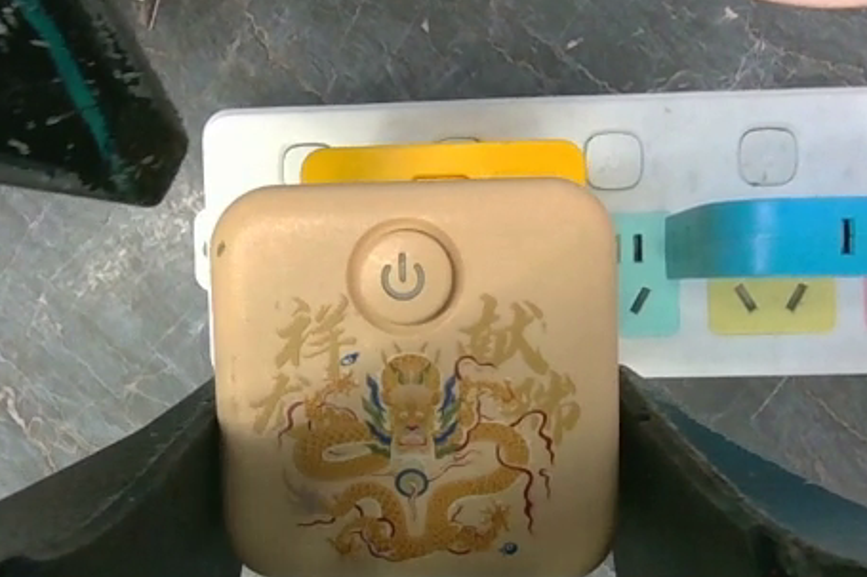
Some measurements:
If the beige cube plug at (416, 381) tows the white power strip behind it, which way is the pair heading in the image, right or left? left
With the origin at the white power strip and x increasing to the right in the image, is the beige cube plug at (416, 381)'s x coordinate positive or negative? negative
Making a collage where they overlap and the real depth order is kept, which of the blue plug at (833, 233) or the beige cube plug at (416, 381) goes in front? the beige cube plug
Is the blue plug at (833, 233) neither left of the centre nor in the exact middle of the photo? yes
